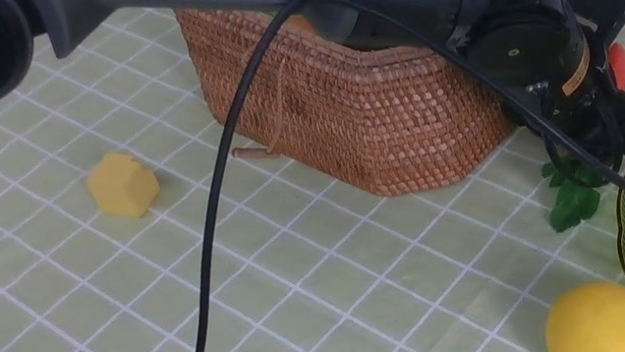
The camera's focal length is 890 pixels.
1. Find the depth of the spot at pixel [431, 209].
67.0cm.
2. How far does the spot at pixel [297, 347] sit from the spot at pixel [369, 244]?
10.1cm.
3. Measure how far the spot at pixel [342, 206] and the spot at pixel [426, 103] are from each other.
11.7cm.
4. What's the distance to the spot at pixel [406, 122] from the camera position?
63.3cm.
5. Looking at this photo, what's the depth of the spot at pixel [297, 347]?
60.3cm.
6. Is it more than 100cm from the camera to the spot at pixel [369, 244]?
No.
